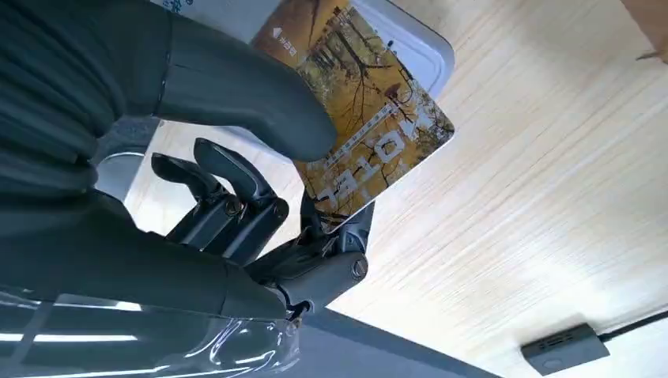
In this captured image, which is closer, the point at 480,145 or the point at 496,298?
the point at 480,145

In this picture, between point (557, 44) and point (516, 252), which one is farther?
point (516, 252)

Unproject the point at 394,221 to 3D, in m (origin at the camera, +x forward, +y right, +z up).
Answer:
(0.220, 0.039, -0.021)

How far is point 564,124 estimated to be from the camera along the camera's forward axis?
0.596 feet

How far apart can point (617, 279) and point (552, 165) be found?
15.4 centimetres

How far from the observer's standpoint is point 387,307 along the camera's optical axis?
0.28 m

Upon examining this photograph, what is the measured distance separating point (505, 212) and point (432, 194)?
5.5cm

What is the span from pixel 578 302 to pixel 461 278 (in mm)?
121

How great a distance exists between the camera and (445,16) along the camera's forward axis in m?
0.15

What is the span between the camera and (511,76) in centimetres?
16.4

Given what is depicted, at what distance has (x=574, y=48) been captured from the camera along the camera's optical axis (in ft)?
0.52

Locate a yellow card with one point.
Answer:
(379, 134)

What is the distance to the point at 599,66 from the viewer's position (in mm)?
163

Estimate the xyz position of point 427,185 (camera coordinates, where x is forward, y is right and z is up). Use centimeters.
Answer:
(20.3, 5.5, 0.2)

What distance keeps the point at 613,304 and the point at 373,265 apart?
22.8 cm

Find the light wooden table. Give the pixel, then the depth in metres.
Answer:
(552, 181), 0.206 metres

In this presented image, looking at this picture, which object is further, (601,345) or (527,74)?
(601,345)

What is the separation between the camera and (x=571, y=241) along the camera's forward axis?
0.24 metres

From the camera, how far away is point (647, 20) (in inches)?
5.97
